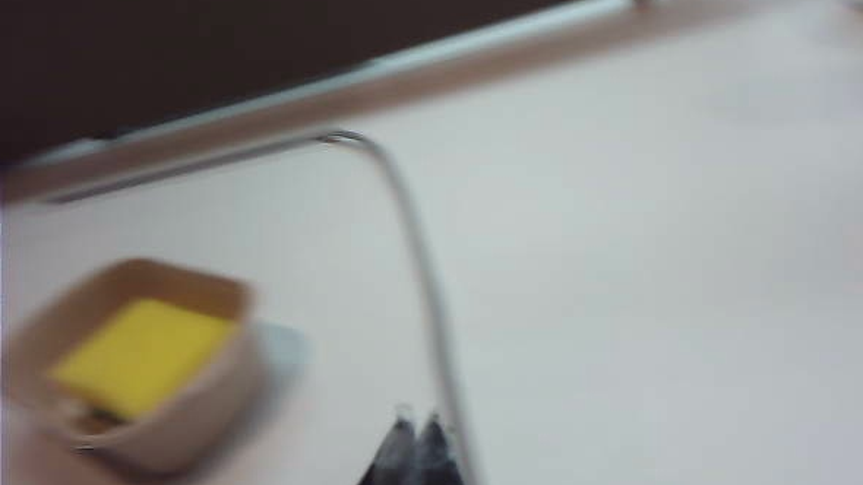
[INFO] end effector tip to the sponge at <154, 344> distance: 34 cm
